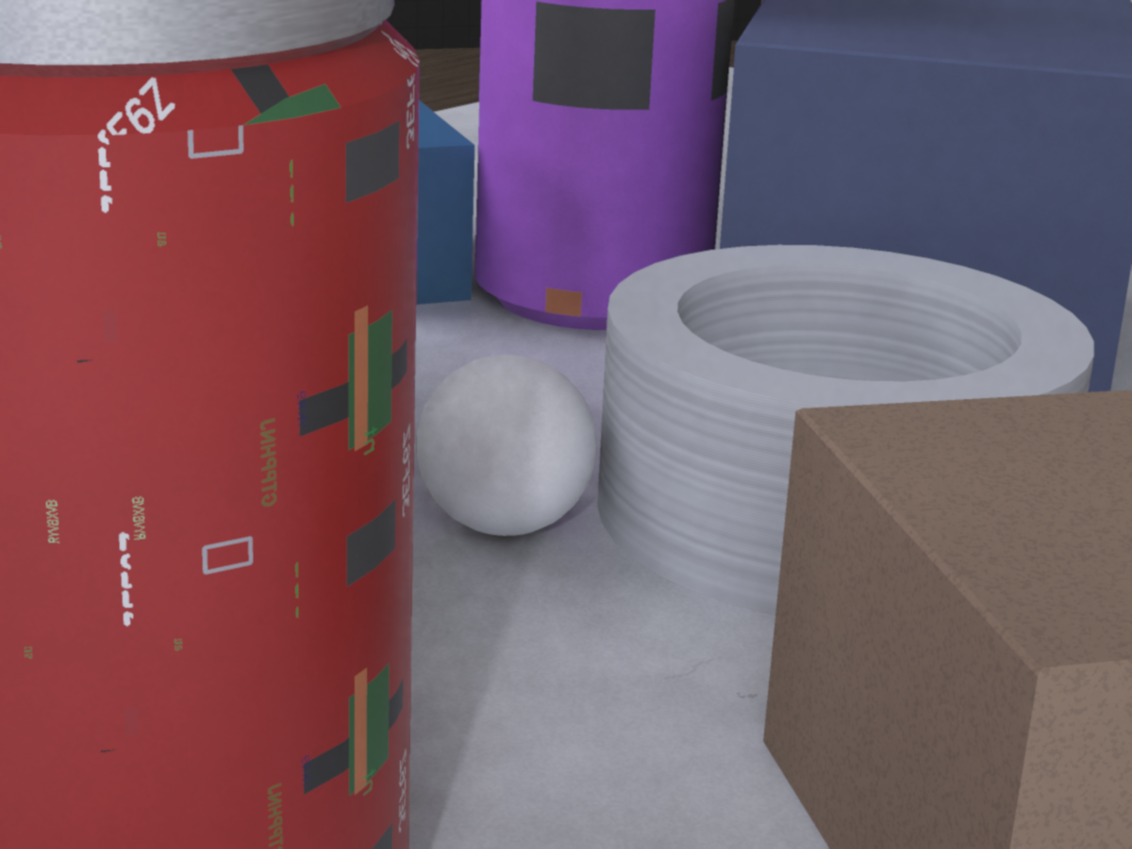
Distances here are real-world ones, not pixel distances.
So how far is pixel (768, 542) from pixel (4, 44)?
0.22 m
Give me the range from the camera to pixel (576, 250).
0.53 m
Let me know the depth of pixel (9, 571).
0.23 m
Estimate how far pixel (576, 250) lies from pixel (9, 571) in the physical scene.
0.32 m
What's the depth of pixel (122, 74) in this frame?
0.21 m
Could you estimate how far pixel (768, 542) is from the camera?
0.39 m
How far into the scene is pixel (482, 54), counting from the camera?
0.54 m
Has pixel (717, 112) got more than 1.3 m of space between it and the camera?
no
